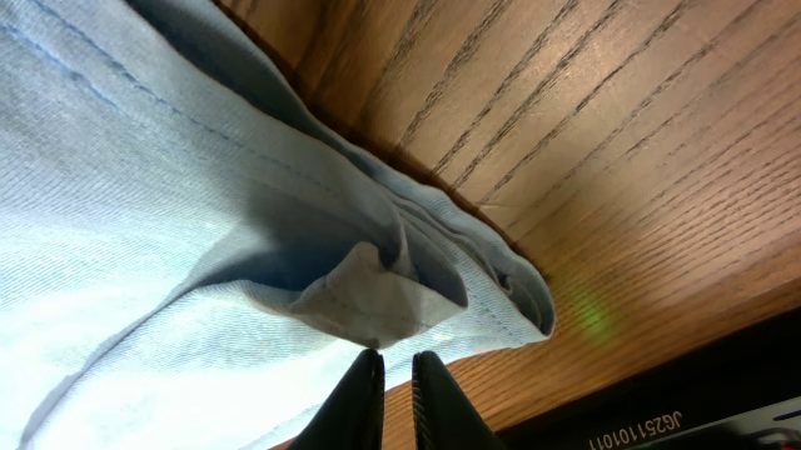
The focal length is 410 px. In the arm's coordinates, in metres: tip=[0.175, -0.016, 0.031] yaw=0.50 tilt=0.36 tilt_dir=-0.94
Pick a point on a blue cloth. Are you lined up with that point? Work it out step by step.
Blue cloth: pixel (218, 243)
Spot straight below the gripper: (392, 287)
Offset right in the picture ≈ -0.048 m
Offset up in the picture ≈ 0.008 m
Picture right, in the arm's axes = (cos(yaw), sin(yaw)) = (cos(0.50), sin(0.50)) = (0.878, 0.479)
Picture up, in the arm's axes = (-sin(yaw), cos(yaw)) = (-0.479, 0.878)
Move = offset right × picture right + offset up × picture up = -0.048 × (0.878, 0.479) + 0.008 × (-0.479, 0.878) = (-0.046, -0.016) m
Target = tip + move = (0.175, -0.016) + (-0.046, -0.016) = (0.129, -0.032) m
Distance to move = √((-0.046)² + (-0.016)²) = 0.049 m
Lined up (within 0.02 m)? 0.049 ≥ 0.02, so no
